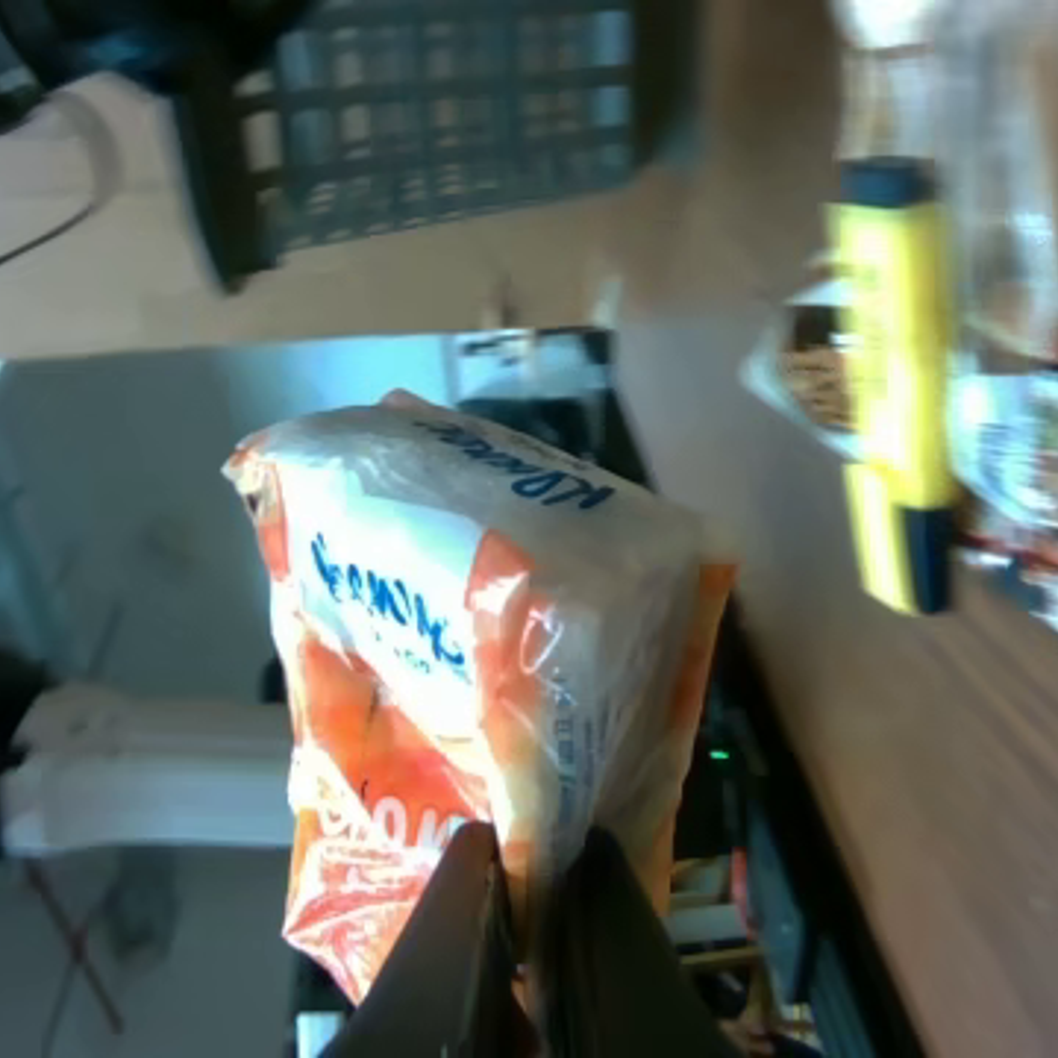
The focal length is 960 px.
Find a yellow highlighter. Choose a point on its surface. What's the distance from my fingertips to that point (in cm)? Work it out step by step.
Where the fingertips would meet: pixel (547, 875), depth: about 9.5 cm
Yellow highlighter: pixel (889, 221), depth: about 20.9 cm
Ahead = object depth - fingertip depth = 20.9 - 9.5 = 11.4 cm
Right of the fingertips: about 7.5 cm
Down from the fingertips: about -10.2 cm
Straight-line distance = sqrt(ahead^2 + right^2 + down^2) = sqrt(11.4^2 + 7.5^2 + (-10.2)^2) = 17.0 cm
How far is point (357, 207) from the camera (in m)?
0.534
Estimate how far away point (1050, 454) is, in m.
0.198
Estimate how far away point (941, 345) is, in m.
0.214
